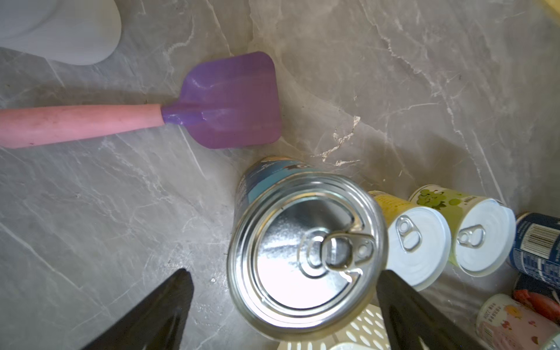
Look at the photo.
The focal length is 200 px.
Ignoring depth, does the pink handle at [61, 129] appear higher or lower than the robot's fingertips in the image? higher
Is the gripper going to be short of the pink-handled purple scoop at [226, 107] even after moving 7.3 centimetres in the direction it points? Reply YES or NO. YES
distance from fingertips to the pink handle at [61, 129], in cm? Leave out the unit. 18.1
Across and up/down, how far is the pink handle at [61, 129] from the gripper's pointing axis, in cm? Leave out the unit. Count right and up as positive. -15.8, 4.9
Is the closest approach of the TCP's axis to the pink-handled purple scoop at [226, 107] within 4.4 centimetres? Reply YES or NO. NO
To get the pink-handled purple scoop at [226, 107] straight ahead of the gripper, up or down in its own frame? up
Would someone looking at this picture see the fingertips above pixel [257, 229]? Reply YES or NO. NO
